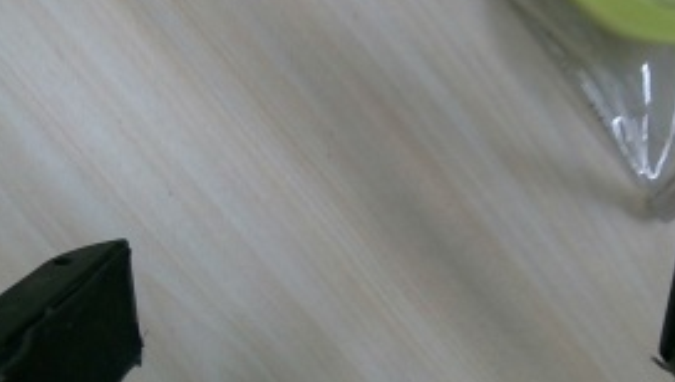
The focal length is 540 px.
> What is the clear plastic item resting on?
The light wood-grain surface
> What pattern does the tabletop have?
Streaky wood grain
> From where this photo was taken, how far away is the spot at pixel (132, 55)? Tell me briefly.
It's about 8.7 inches away.
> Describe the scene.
A pale, wood-look surface fills most of the view, with soft shadows across it. Part of a clear, shiny plastic item with something yellow-green is at the top right. Dark gripper fingers show at the lower left and right edges.
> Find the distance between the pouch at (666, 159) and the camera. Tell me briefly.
Roughly 8.6 inches from the viewpoint.
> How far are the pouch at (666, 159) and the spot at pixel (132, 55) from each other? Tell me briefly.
I'd say 8.7 inches.
